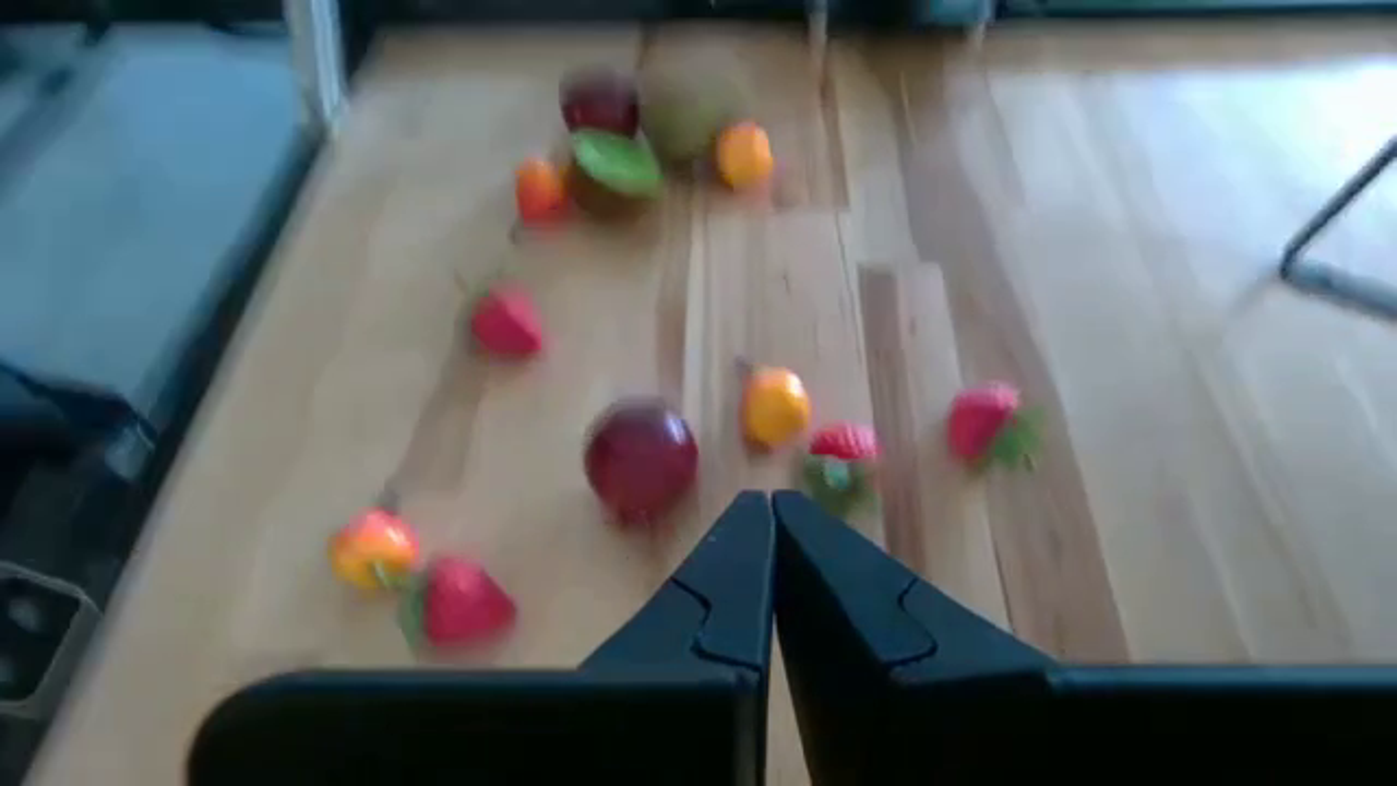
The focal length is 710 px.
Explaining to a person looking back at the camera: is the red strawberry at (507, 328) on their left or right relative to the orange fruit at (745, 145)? right
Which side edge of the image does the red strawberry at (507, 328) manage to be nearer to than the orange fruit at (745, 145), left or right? left
